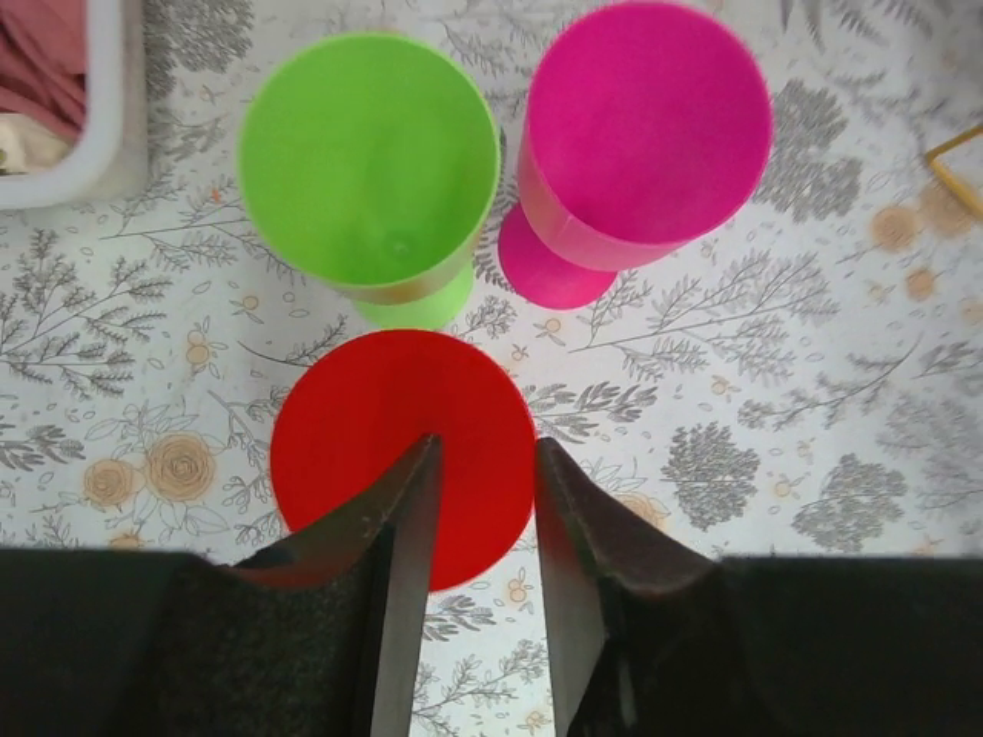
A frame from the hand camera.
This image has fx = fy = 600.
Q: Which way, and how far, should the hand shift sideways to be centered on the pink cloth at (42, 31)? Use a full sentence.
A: In the left-right direction, the pink cloth is displaced from the claw by 181 mm to the left.
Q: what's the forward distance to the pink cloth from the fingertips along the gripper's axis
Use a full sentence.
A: Along where the gripper points, the separation between its tips and the pink cloth is 183 mm.
